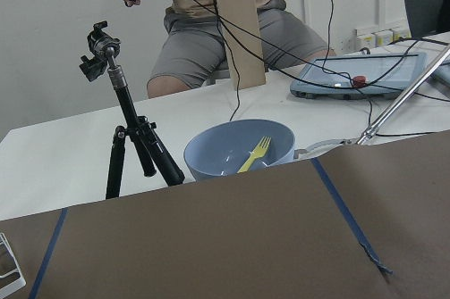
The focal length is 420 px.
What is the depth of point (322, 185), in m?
0.57
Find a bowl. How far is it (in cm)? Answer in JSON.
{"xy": [219, 150], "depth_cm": 80.1}
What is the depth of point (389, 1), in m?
2.39
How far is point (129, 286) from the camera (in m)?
0.49
